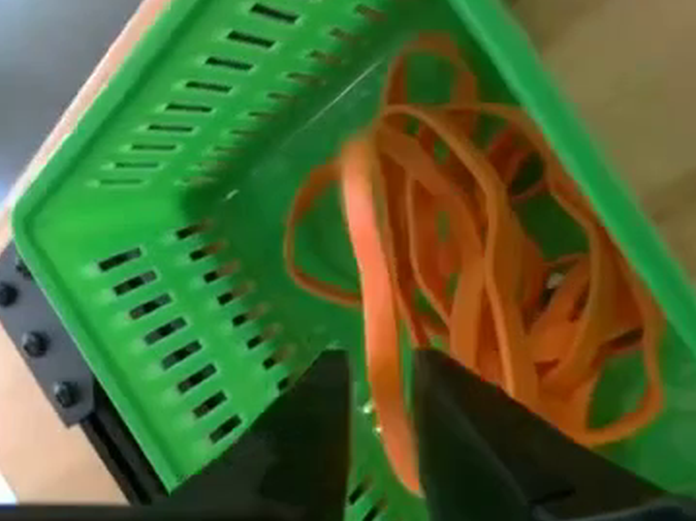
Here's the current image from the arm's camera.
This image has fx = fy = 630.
<question>For this image, determine the depth of pixel 534,452. In millimetres, please. Tell me briefly.</question>
<answer>Maybe 69 millimeters.</answer>
<question>Find the distance between pixel 435,246 and the camera. In millimetres, please. Tell me briefly.</question>
<answer>About 132 millimeters from the camera.</answer>
<question>Please identify which of pixel 489,243 and pixel 316,241 is nearest the camera. Answer in a sentence.</question>
<answer>The nearer one is pixel 489,243.</answer>
